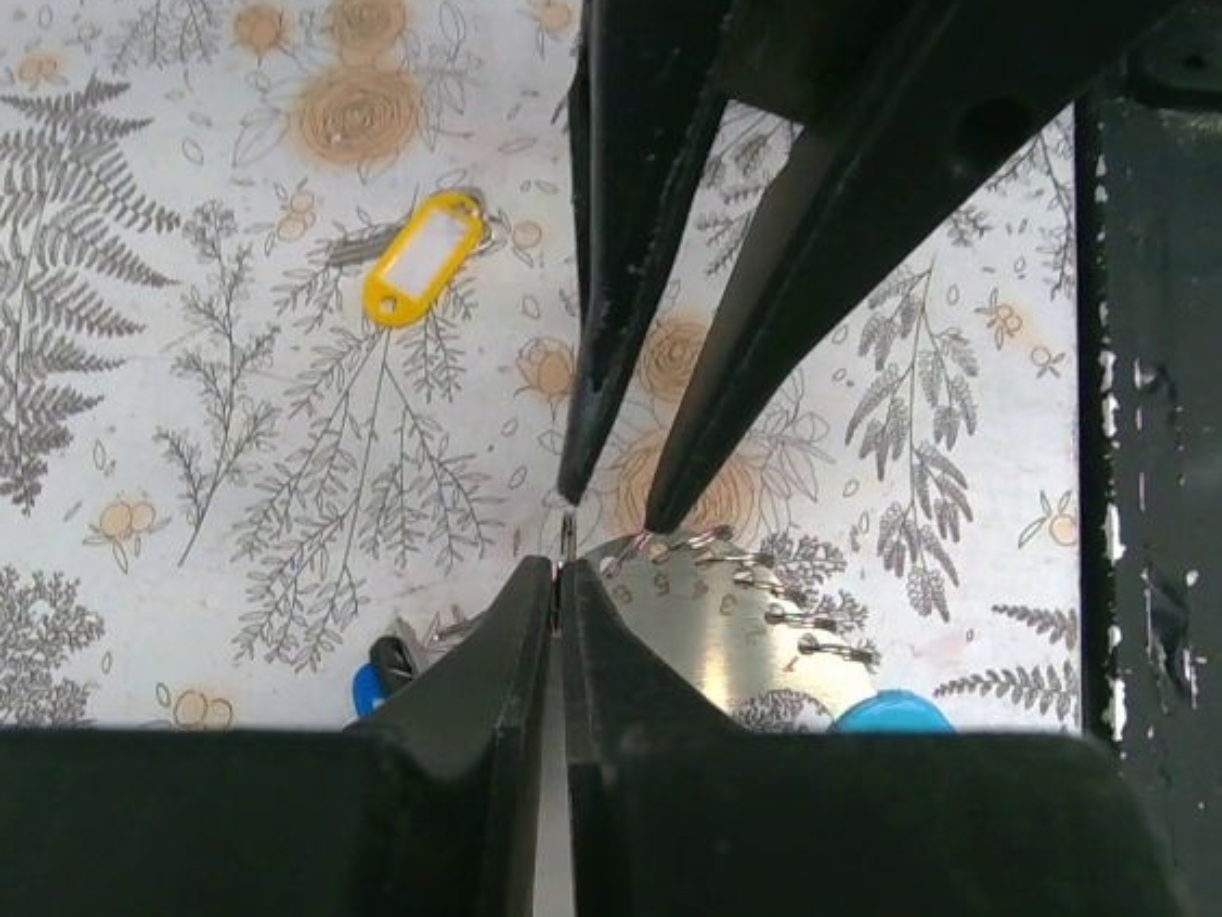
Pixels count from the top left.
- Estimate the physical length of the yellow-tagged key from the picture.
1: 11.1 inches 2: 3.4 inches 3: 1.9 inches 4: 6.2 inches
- 3
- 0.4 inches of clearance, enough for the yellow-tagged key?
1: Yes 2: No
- 2
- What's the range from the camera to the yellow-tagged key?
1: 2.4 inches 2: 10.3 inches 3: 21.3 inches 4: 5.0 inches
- 2
